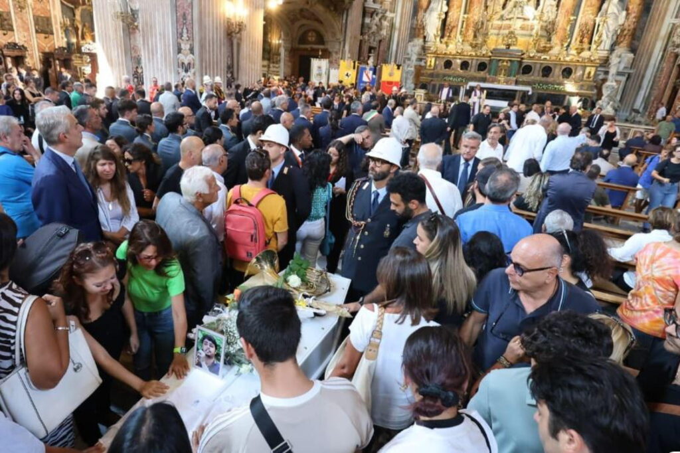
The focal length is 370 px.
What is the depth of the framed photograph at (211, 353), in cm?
184.9
